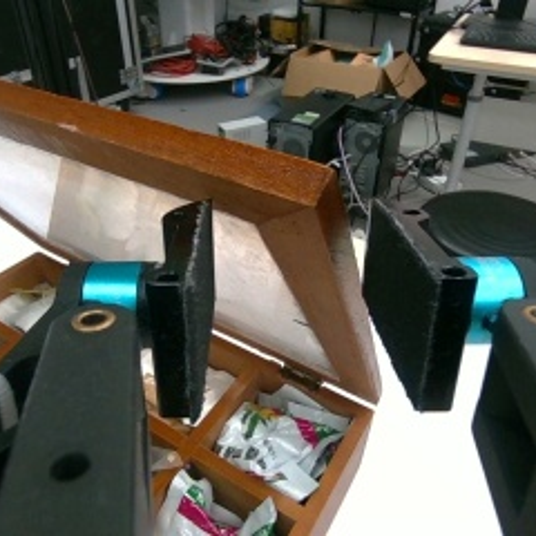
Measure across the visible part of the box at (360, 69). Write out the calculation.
Actual size ≈ 67.8 cm
Edge pixels: (287, 67), (418, 71)
Size in the image = √((418 - 287)² + (71 - 67)²) = 131 px
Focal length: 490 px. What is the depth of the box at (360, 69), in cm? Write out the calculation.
Depth = focal length × actual size / size in the image = 490 × 67.8 / 131 = 253.6 cm
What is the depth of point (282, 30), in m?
3.142
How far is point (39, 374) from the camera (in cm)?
6.3
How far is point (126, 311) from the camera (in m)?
0.076
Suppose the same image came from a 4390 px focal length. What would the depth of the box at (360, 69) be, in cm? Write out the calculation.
Depth = focal length × actual size / size in the image = 4390 × 67.8 / 131 = 2272.1 cm
